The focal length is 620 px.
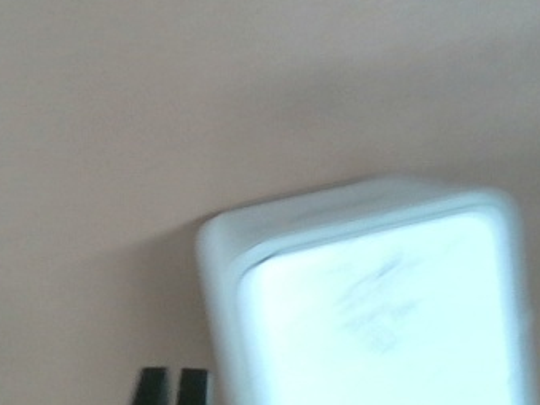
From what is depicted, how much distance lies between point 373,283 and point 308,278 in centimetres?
3.4

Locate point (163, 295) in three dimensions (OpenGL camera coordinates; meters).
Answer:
(-0.069, -0.060, -0.393)

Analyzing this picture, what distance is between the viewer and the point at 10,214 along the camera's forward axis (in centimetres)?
36.2

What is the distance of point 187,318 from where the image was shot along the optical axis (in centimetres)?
39.9

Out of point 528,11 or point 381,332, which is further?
point 528,11

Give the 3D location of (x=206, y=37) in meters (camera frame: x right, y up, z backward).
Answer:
(-0.040, 0.102, -0.379)

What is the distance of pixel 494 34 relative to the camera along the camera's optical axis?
0.428m

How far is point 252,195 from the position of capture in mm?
399

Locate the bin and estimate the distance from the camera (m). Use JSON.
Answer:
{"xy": [373, 337], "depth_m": 0.313}

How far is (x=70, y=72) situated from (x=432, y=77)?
0.234 meters

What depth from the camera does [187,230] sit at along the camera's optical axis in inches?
15.40

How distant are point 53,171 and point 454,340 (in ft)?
0.808

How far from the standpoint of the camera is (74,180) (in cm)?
36.9

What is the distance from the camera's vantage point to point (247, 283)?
0.289 m

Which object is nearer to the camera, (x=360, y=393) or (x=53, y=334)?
(x=360, y=393)

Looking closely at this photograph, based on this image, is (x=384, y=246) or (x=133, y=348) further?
(x=133, y=348)

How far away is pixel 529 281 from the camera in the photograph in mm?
460

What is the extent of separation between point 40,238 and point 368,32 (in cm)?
24.6
